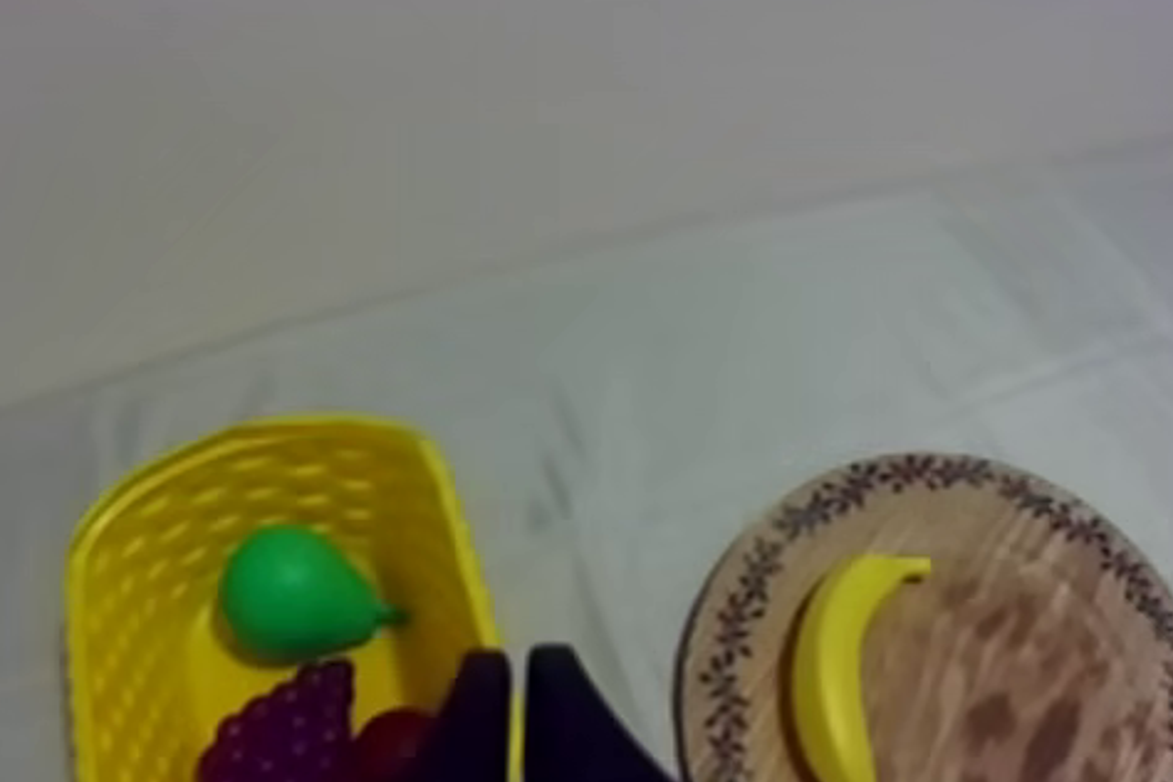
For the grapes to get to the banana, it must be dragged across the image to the right.
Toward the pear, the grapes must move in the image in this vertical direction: up.
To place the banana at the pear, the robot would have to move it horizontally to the left in the image.
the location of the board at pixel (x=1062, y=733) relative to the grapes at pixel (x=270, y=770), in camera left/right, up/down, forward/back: 41.5 cm to the right, 0.1 cm up and 0.2 cm back
